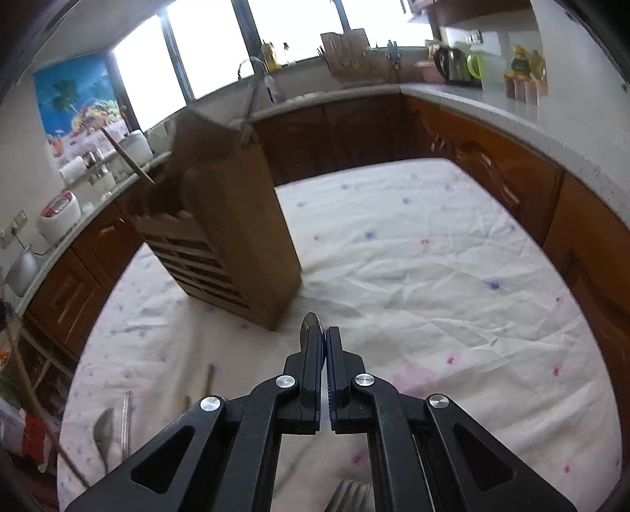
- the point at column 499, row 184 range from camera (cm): 31.5
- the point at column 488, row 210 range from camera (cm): 21.6
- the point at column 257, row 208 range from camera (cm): 14.8
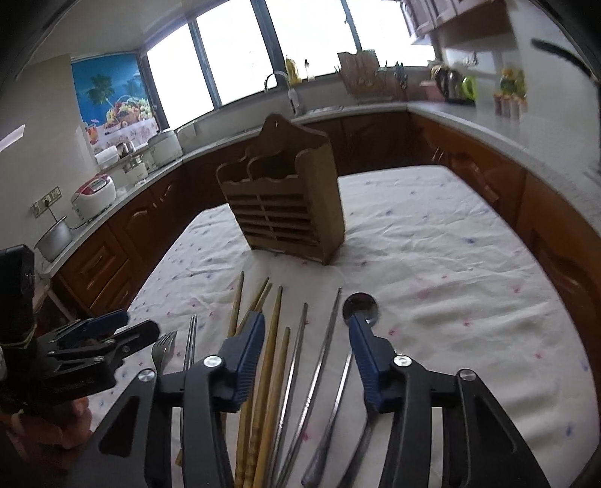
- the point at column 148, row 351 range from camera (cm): 21.6
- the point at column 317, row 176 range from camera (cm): 21.9
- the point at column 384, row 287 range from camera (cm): 21.4
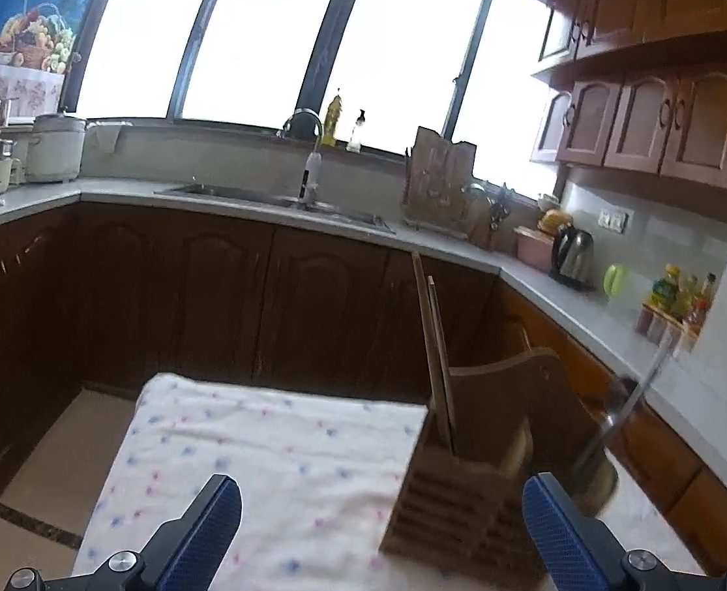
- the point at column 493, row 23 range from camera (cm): 146.4
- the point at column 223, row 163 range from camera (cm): 162.1
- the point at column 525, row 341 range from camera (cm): 104.1
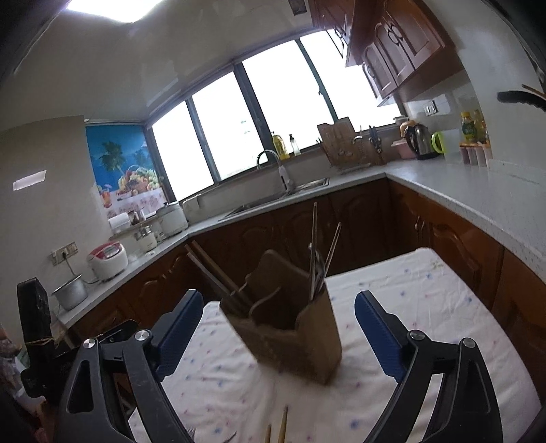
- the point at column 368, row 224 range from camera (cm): 104.2
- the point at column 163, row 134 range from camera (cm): 179.8
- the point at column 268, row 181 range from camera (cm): 163.6
